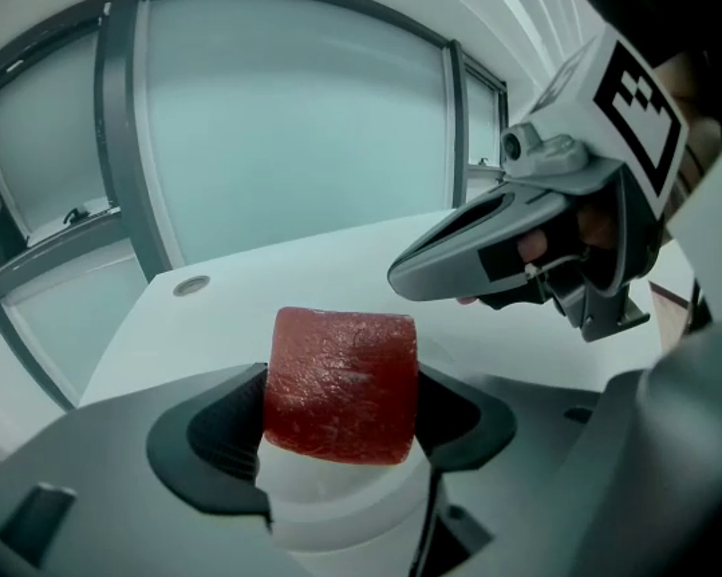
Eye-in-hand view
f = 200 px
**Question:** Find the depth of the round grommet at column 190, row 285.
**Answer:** About 27.0 cm.

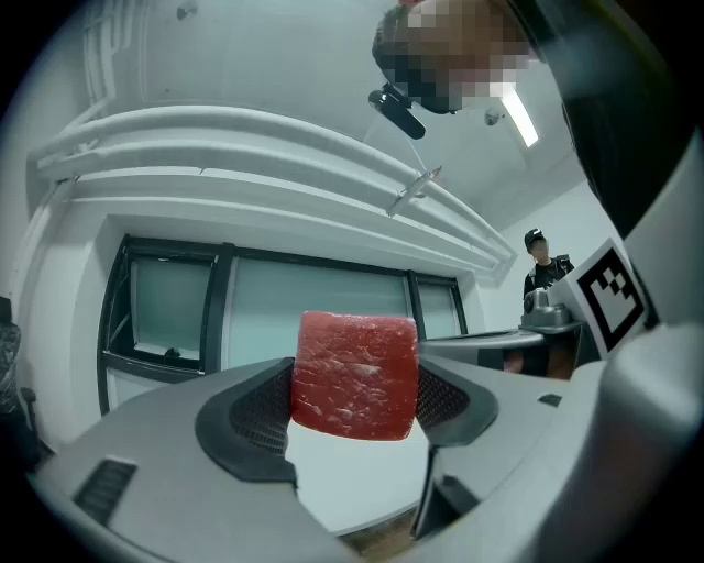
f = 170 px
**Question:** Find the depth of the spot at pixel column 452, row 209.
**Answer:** About 106.4 cm.

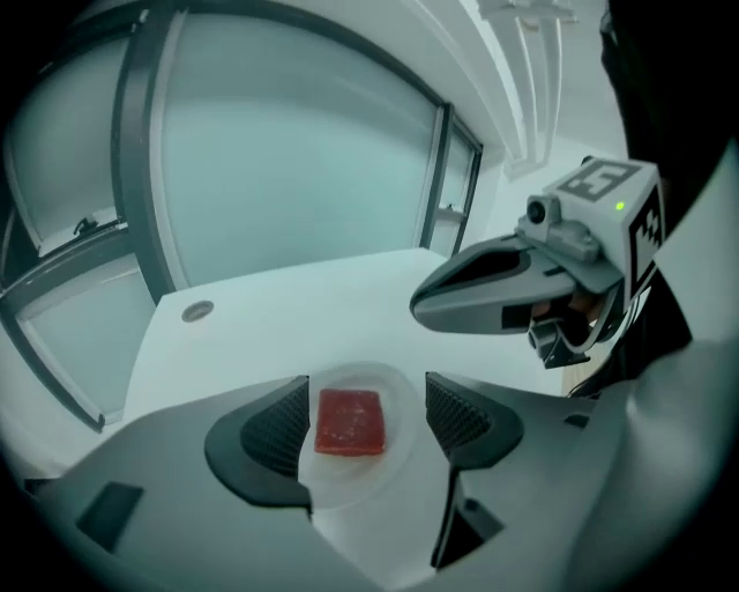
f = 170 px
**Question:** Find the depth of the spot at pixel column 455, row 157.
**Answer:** About 121.8 cm.

